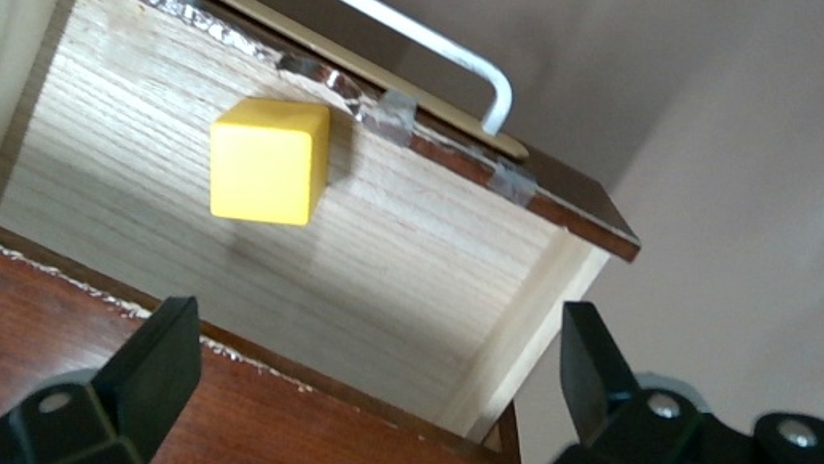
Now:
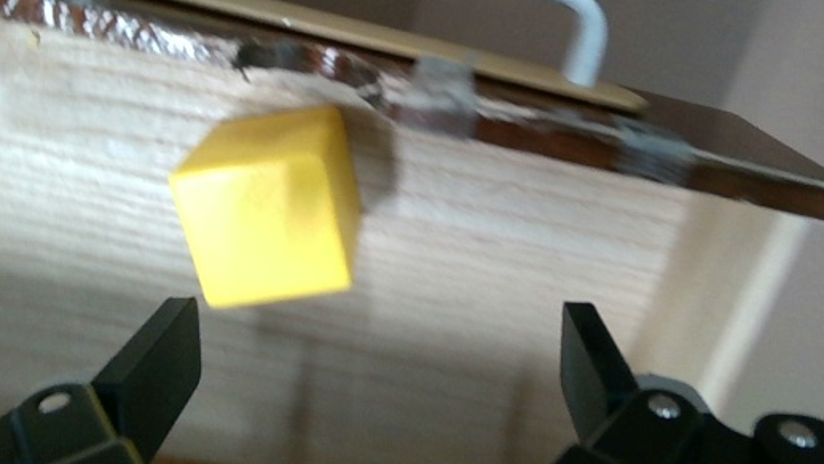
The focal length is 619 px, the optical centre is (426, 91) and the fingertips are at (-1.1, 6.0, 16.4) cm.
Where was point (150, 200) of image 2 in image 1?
[183, 138]
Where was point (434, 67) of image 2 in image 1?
[394, 97]
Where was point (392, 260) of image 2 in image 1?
[338, 224]
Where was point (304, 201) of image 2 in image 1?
[293, 163]
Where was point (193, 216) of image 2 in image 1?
[219, 152]
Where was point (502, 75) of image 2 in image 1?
[437, 113]
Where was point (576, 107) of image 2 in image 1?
[478, 146]
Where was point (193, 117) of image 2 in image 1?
[230, 89]
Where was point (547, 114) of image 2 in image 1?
[456, 143]
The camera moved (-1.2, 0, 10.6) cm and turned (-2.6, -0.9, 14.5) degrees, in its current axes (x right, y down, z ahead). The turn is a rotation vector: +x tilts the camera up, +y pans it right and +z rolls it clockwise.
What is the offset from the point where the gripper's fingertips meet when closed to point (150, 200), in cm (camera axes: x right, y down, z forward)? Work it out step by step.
Match in image 1: (183, 138)
Lens distortion: small
With the camera's turn undone = (183, 138) rotated by (2.6, 0.9, -14.5) degrees = (211, 167)
Parallax in x = 211 - 150 = 61 px
Pixels from centre = 211 - 426 = -215 px
Depth = (focal length · move right - pixels from centre · move ahead) / parallax = (619 · (-1.2) - (-215) · 10.6) / 61 = (-742.8 - (-2279)) / 61 = 1536.2 / 61 = 25.2 cm
Right of the camera = (x - centre x) · depth / focal length = (150 - 426) · 25.2 / 619 = -11.2 cm
Down from the camera = (y - centre y) · depth / focal length = (200 - 91) · 25.2 / 619 = 4.4 cm
Offset = (right, down, depth) - fingertips = (-11.2, 4.4, 25.2) - (-1.1, 6.0, 16.4) = (-10.1, -1.6, 8.8) cm
If I closed now, would that point be between the fingertips? no
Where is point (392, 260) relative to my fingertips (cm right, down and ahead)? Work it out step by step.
Match in image 1: (338, 224)
Lens distortion: small
With the camera's turn undone = (338, 224) rotated by (2.6, 0.9, -14.5) degrees = (381, 211)
Parallax in y = 211 - 260 = -49 px
Pixels from centre = 211 - 91 = 120 px
Depth = (focal length · move down - pixels from centre · move ahead) / parallax = (619 · 0 - 120 · 10.6) / (-49) = (0 - 1272) / (-49) = -1272 / (-49) = 26.0 cm
Right of the camera = (x - centre x) · depth / focal length = (392 - 426) · 26.0 / 619 = -1.4 cm
Down from the camera = (y - centre y) · depth / focal length = (260 - 91) · 26.0 / 619 = 7.1 cm
Offset = (right, down, depth) - fingertips = (-1.4, 7.1, 26.0) - (-1.1, 6.0, 16.4) = (-0.3, 1.1, 9.6) cm
If I closed now, would that point be between the fingertips? no
